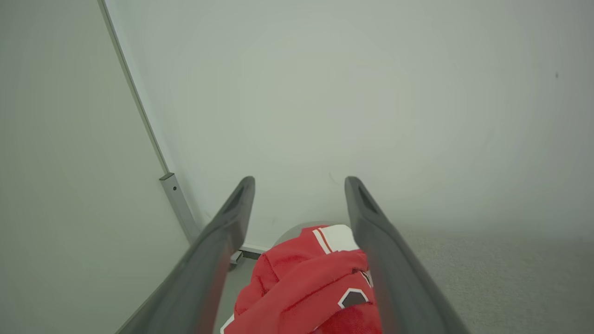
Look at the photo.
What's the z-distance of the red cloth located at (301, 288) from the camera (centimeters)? 18.5 centimeters.
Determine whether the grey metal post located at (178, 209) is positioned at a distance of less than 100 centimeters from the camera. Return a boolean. True
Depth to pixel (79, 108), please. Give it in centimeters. 45.1 centimeters.
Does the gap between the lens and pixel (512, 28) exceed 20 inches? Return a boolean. False
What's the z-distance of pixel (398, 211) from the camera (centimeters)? 50.4 centimeters.
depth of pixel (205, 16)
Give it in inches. 18.5 inches.
